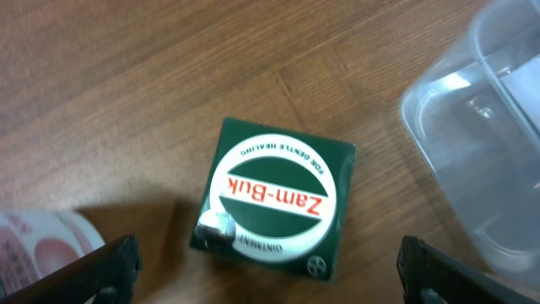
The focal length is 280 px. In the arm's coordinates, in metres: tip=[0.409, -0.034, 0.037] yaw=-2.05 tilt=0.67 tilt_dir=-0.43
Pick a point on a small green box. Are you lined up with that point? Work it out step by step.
Small green box: pixel (271, 220)
Going straight down, the gripper lands at: (270, 241)
Gap right in the picture ≈ 0.001 m
Gap up in the picture ≈ 0.009 m
Picture right, in the arm's axes = (cos(yaw), sin(yaw)) = (cos(-2.05), sin(-2.05)) = (-0.461, -0.887)
Picture up, in the arm's axes = (-sin(yaw), cos(yaw)) = (0.887, -0.461)
Move = gap right * picture right + gap up * picture up = 0.001 * (-0.461, -0.887) + 0.009 * (0.887, -0.461) = (0.008, -0.005) m
Goal = tip + move = (0.409, -0.034) + (0.008, -0.005) = (0.417, -0.039) m
Distance to move = sqrt(0.008^2 + (-0.005)^2) = 0.009 m
Lined up (within 0.02 m)? 0.009 < 0.02, so yes
